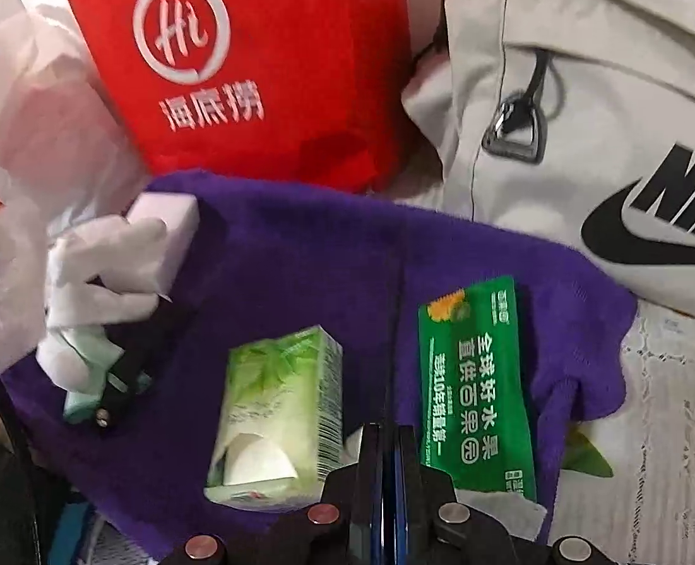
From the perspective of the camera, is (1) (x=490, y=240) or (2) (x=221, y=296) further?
(2) (x=221, y=296)

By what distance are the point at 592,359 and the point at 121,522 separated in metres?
0.217

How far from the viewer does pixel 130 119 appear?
28.1cm

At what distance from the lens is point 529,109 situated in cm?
17.0

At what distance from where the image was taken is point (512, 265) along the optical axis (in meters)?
0.189

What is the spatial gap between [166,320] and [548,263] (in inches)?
8.65

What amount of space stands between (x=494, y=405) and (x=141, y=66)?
31.6 cm

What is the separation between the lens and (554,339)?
0.152 m

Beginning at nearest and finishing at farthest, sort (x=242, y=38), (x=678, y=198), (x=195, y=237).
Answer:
(x=678, y=198), (x=242, y=38), (x=195, y=237)

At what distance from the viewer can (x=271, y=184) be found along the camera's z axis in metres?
0.258

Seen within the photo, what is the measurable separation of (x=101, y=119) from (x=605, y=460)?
464mm

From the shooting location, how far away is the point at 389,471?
0.098 m

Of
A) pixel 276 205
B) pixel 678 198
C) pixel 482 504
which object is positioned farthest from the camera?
pixel 276 205

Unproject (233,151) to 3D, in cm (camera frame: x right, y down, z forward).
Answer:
(-8.5, -9.8, 27.1)

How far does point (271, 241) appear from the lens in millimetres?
263

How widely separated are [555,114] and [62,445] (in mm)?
306

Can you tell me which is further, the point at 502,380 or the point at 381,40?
the point at 381,40

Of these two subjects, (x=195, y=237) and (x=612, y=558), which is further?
(x=195, y=237)

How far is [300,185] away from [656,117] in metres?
0.212

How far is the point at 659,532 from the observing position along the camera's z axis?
107mm

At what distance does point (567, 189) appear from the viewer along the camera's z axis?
0.169 meters

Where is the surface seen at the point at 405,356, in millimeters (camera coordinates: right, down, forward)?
(29, 36, 190)

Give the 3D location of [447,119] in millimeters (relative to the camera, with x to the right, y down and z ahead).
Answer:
(59, -103, 223)
